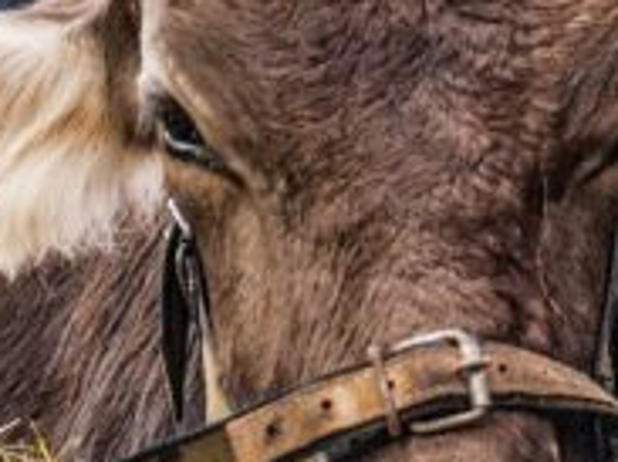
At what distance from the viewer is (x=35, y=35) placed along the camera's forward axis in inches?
171

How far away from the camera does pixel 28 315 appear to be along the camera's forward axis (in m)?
4.76

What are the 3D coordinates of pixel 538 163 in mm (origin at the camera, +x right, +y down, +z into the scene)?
(259, -76, 3600)

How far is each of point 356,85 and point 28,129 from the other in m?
0.86

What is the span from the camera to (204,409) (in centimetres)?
402

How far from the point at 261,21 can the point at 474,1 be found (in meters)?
0.26

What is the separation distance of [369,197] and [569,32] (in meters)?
0.32

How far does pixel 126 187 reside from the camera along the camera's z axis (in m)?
4.34

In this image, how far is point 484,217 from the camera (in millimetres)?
3532

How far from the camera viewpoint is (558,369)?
11.5 feet

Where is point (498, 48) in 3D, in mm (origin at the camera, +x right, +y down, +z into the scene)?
(214, -207, 3616)

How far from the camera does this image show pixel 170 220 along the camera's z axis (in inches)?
168

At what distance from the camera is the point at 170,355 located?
407cm

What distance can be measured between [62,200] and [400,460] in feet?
3.57

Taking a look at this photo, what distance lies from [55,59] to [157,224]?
1.17 feet

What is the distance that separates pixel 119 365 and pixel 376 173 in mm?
1005

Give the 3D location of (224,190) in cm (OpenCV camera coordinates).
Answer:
(-10, -5, 380)

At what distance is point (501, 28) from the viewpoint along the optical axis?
3.63 meters
